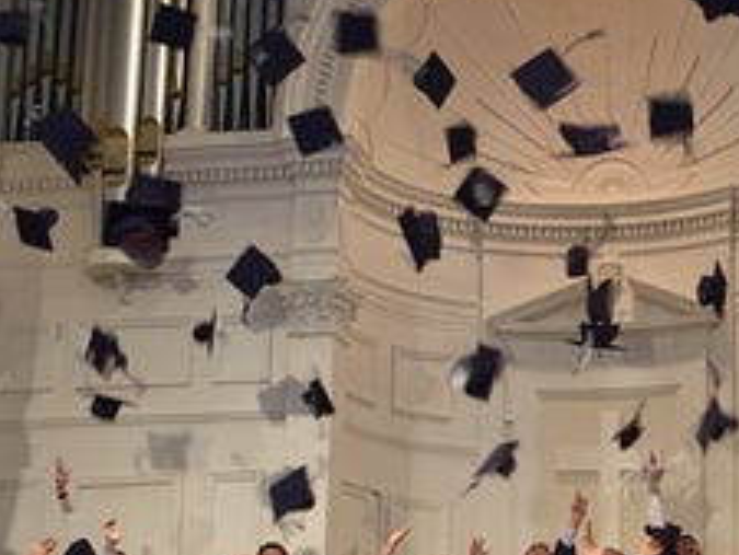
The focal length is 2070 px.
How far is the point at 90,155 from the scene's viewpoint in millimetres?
10108

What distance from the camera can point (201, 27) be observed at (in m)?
10.4

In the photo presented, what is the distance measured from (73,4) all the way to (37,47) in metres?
0.28

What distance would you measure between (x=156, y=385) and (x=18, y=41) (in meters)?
1.73

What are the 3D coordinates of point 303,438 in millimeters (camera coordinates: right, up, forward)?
(-303, -754, 9830)

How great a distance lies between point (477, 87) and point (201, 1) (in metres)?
1.53

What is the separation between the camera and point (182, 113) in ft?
34.3

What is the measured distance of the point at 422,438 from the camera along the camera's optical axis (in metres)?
10.4

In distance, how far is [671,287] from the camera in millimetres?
10524

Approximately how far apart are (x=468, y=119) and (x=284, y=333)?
1.71 meters

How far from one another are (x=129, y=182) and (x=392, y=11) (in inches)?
61.0

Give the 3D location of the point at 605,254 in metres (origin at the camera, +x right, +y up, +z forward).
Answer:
(1.22, 0.12, 10.71)

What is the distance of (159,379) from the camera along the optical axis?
33.5 feet

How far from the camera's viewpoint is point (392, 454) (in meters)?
10.3

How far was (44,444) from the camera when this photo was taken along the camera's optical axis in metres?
10.3

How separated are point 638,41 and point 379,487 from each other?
9.06 ft

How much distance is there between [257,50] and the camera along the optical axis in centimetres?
1027

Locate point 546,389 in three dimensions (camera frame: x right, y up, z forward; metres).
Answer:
(0.90, -0.57, 10.58)
